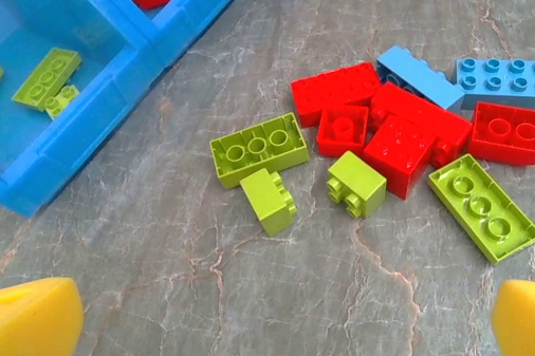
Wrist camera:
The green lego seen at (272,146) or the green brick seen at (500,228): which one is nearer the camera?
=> the green brick
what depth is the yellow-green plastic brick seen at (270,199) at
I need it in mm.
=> 259 mm
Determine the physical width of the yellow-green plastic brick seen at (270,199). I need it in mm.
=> 24 mm
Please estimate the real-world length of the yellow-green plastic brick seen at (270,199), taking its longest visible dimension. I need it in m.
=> 0.042 m
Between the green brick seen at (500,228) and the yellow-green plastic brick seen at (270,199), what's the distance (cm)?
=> 13.9 cm
